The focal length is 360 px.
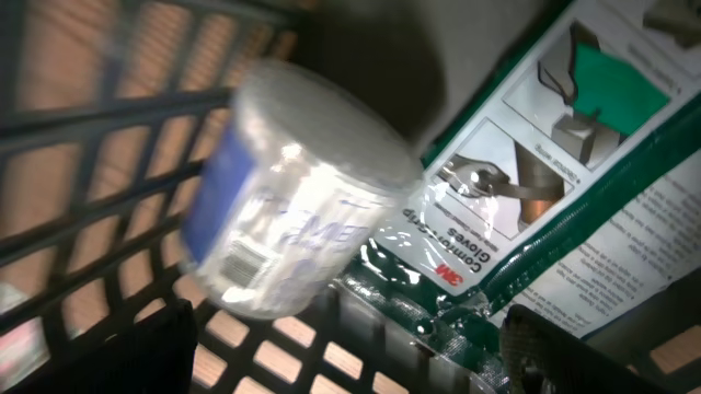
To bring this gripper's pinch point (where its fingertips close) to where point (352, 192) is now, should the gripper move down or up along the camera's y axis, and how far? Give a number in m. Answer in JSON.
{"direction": "up", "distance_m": 0.036}

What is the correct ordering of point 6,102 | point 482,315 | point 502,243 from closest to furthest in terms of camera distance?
1. point 6,102
2. point 502,243
3. point 482,315

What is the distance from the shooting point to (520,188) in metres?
0.165

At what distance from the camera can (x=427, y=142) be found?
171mm

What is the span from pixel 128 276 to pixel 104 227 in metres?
0.041

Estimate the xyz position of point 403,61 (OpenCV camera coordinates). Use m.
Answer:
(0.023, -0.061, 0.160)

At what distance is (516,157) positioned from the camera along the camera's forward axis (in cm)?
15.9

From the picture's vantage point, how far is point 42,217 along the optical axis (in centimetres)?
9.2

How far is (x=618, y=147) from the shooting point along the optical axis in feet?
0.490

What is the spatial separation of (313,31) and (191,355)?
13.4cm

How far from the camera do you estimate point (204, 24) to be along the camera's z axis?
0.098 m

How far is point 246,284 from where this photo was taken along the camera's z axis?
0.454ft

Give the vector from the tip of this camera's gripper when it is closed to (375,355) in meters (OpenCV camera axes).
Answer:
(0.015, 0.065, 0.127)

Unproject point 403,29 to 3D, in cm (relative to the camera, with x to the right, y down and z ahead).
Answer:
(2.2, -7.4, 15.5)

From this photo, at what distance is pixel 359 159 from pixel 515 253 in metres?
0.107

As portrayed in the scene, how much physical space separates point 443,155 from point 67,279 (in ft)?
0.512

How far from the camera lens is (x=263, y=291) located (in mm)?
141

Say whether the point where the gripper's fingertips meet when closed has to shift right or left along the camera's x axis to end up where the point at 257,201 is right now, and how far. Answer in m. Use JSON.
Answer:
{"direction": "left", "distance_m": 0.032}

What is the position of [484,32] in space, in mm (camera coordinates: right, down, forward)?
(55, -70, 149)

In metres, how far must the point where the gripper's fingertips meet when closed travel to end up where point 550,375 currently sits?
0.048

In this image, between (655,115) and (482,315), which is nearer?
(655,115)

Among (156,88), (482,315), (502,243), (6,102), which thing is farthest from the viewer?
(482,315)

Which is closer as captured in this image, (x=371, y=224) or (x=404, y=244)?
(x=371, y=224)

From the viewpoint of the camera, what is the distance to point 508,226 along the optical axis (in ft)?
0.572

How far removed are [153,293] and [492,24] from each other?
19.3 cm

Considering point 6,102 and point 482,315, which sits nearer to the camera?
point 6,102

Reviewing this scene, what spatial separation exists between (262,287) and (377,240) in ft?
0.252
